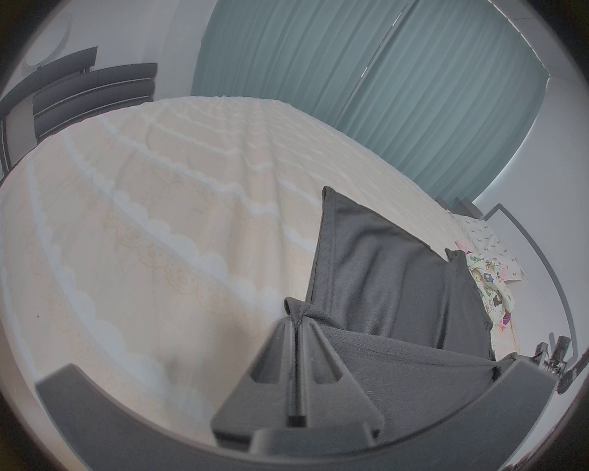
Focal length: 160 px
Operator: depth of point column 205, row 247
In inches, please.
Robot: 4.4 in
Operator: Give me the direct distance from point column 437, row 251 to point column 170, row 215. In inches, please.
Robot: 20.4 in
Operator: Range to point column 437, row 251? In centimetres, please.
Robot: 33.0 cm
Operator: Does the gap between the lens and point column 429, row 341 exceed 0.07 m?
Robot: yes
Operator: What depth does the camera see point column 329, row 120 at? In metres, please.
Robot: 1.253 m
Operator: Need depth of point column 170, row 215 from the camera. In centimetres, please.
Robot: 11.5 cm
